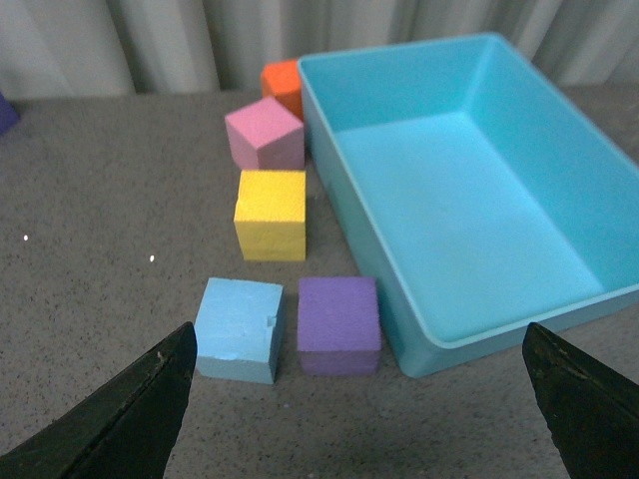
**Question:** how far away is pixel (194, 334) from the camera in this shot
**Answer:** about 10.1 cm

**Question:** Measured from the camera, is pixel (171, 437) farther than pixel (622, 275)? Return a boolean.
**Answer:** false

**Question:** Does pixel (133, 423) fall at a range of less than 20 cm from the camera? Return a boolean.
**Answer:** true

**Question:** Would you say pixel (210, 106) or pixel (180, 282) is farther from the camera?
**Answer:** pixel (210, 106)

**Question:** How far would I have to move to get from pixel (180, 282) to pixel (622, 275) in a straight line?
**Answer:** about 39.3 cm

